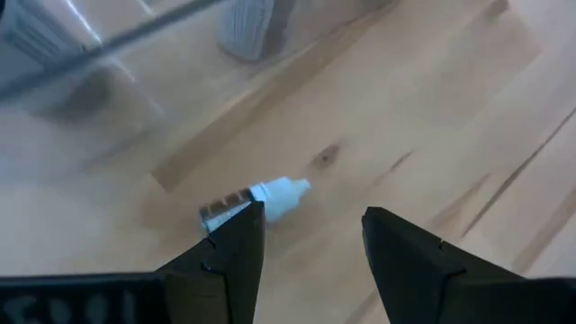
How far away does the point at (523, 47) sit from the point where this was shot? I need it in inches.

About 7.1in

What's the camera's distance to the point at (413, 179)? I need it in inches.

About 6.2in

Which of the two, the point at (165, 231) or the point at (399, 237), is further from the camera?

The point at (165, 231)

Do you think the point at (317, 216) or the point at (225, 224) is closer to the camera?

The point at (225, 224)

Compute the depth of the point at (370, 304) in camera coordinates. I need it in inches.

About 5.8in

Please estimate how far the point at (165, 231) lies from the point at (225, 224). I need it in inches.

About 2.4in

